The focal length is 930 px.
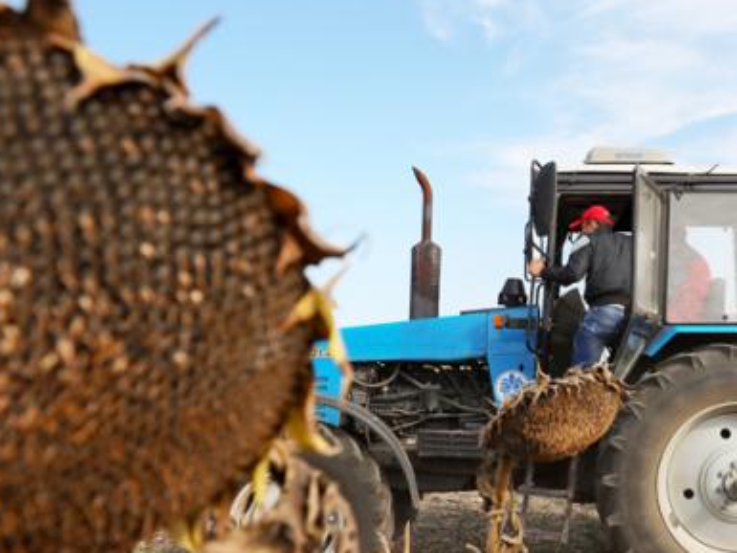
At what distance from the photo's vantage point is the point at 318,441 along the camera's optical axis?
88 centimetres

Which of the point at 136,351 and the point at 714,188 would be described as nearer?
the point at 136,351

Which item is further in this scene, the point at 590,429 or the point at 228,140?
the point at 590,429

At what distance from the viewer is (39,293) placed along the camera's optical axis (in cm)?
68

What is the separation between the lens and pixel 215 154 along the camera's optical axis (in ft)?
2.59

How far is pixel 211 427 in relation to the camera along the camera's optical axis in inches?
30.8

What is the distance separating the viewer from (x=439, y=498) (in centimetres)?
983

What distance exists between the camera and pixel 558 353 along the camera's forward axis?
6433 mm

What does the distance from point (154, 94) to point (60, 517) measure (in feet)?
1.15

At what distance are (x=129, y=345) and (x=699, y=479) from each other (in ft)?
18.7

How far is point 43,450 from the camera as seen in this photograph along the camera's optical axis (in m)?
0.69

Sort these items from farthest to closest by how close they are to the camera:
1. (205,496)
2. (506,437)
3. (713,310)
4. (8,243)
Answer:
(713,310) → (506,437) → (205,496) → (8,243)

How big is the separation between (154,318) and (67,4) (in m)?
0.25

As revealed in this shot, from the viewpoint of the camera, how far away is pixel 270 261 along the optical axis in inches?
31.9

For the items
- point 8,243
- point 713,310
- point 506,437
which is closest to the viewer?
point 8,243

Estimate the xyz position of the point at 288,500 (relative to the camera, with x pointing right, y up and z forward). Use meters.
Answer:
(-0.08, -0.21, 0.87)

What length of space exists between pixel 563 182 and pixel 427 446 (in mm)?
2048

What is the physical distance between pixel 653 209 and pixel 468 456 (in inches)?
81.8

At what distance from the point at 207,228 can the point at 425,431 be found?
603cm

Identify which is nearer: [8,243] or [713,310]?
[8,243]

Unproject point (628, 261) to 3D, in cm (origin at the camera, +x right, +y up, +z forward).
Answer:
(166, 9, 609)

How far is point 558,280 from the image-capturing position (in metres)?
6.14

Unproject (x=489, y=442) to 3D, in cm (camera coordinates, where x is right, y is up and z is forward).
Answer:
(32, -45, 252)
